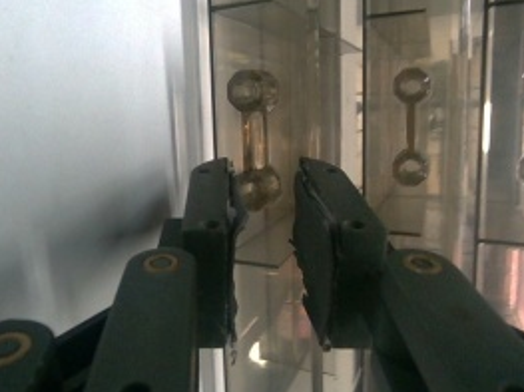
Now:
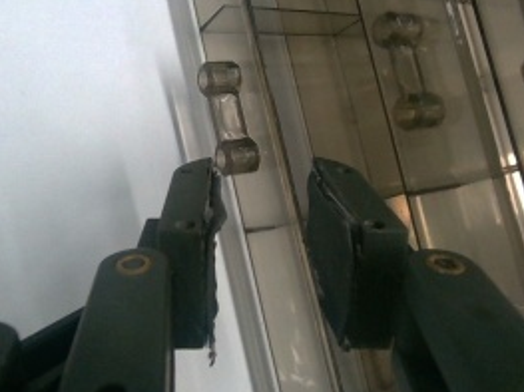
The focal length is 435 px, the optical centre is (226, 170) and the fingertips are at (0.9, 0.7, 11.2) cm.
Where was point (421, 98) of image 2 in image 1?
[414, 159]
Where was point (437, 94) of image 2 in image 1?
[427, 154]
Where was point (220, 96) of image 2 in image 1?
[252, 114]
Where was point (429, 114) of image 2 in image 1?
[414, 174]
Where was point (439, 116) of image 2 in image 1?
[423, 175]
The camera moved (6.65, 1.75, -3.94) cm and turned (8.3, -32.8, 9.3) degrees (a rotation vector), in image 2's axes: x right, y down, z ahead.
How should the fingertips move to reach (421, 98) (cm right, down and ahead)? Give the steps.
In image 1: (414, 159)
Lens distortion: small
Without the rotation = (414, 159) rotated by (-8.3, 32.8, -9.3) degrees = (872, 158)
Parallax in x = 872 − 421 = 451 px
Pixels from centre = 872 − 226 = 646 px
Depth = (focal length × move right − pixels from centre × move ahead) / parallax = (435 × 6.65 − 646 × (-3.94)) / 451 = (2892.75 − (-2545.24)) / 451 = 5437.99 / 451 = 12.1 cm
Right of the camera = (x − centre x) × depth / focal length = (421 − 226) × 12.1 / 435 = 5.4 cm
Down from the camera = (y − centre y) × depth / focal length = (98 − 170) × 12.1 / 435 = -2.0 cm
Offset = (right, down, depth) − fingertips = (5.4, -2.0, 12.1) − (0.9, 0.7, 11.2) = (4.5, -2.7, 0.9) cm
Is that point where the fingertips would close? no
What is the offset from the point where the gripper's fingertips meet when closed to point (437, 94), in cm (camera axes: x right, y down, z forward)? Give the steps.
In image 1: (427, 154)
Lens distortion: small
Without the rotation = (427, 154) rotated by (-8.3, 32.8, -9.3) degrees = (904, 145)
Parallax in x = 904 − 437 = 467 px
Pixels from centre = 904 − 226 = 678 px
Depth = (focal length × move right − pixels from centre × move ahead) / parallax = (435 × 6.65 − 678 × (-3.94)) / 467 = (2892.75 − (-2671.32)) / 467 = 5564.07 / 467 = 11.9 cm
Right of the camera = (x − centre x) × depth / focal length = (437 − 226) × 11.9 / 435 = 5.8 cm
Down from the camera = (y − centre y) × depth / focal length = (94 − 170) × 11.9 / 435 = -2.1 cm
Offset = (right, down, depth) − fingertips = (5.8, -2.1, 11.9) − (0.9, 0.7, 11.2) = (4.9, -2.8, 0.7) cm
Is that point where the fingertips would close? no
